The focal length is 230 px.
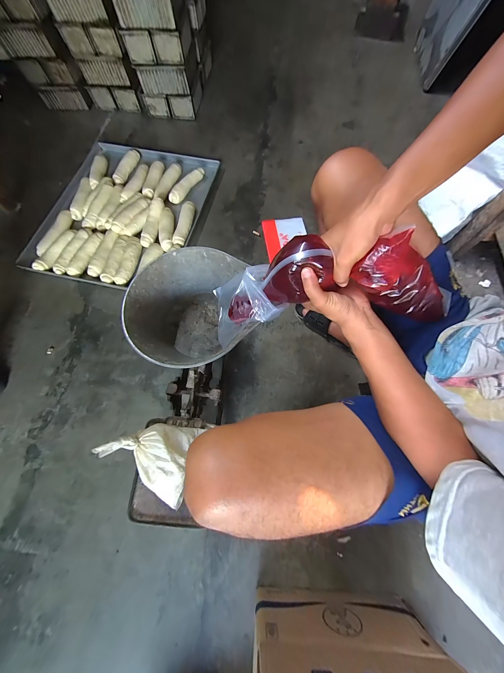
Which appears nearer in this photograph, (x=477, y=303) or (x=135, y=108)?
(x=477, y=303)

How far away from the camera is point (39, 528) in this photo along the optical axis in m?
0.549

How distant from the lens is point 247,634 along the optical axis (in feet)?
1.655

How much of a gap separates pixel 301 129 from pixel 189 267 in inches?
43.58

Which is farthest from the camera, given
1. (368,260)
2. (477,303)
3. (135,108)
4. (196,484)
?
(135,108)

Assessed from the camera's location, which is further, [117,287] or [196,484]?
[117,287]

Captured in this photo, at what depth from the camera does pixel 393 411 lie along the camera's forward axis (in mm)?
324

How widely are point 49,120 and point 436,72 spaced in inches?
75.54

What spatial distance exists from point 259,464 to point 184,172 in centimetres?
114.4

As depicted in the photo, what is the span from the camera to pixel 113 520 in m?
0.554

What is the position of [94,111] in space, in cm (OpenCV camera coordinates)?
(-78.9, -112.4, 114.5)

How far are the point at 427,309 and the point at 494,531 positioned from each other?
29.5 cm

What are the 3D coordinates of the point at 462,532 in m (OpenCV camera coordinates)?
(0.215, 0.199, 0.233)

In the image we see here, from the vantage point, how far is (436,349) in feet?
1.115

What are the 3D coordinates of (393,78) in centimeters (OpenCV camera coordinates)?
(74.4, -135.5, 120.4)

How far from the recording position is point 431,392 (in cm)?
32.8

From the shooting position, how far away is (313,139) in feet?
3.484

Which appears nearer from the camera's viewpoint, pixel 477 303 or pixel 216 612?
pixel 477 303

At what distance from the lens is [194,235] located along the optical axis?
84.9 centimetres

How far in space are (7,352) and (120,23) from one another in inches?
51.01

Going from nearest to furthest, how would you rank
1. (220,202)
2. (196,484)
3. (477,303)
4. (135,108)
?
(196,484), (477,303), (220,202), (135,108)

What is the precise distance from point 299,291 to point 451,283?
11.41 inches

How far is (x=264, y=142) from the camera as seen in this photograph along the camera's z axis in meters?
1.042
